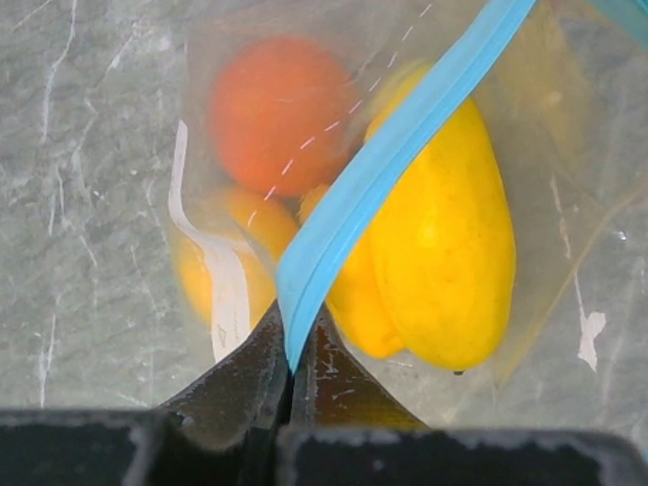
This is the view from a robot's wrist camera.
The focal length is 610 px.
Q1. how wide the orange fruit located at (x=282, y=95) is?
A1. ~0.078 metres

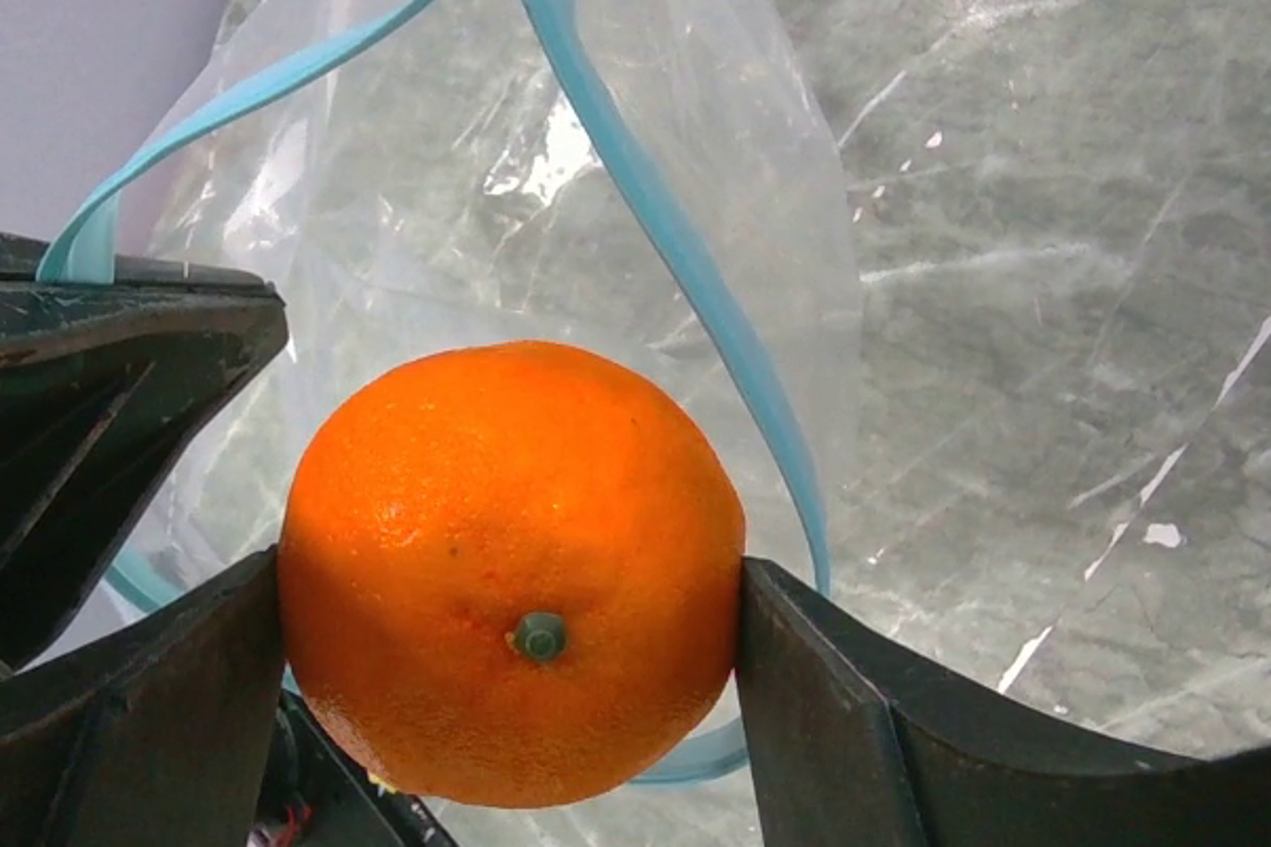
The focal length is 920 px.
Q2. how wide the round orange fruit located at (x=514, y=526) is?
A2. ~0.066 metres

